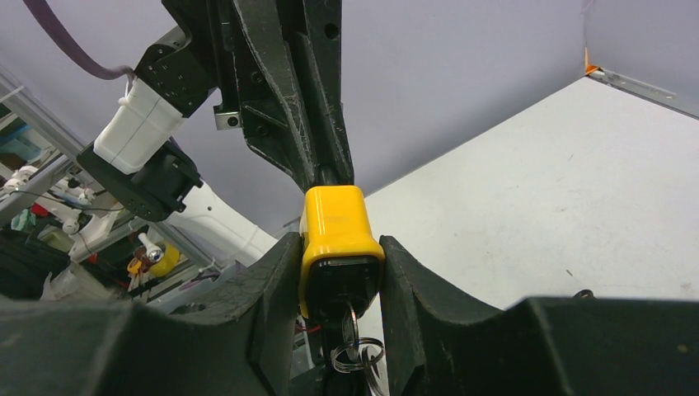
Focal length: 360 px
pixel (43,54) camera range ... 57.9 centimeters
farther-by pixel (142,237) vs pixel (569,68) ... 15.5 centimeters
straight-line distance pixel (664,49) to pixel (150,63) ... 85.2 centimeters
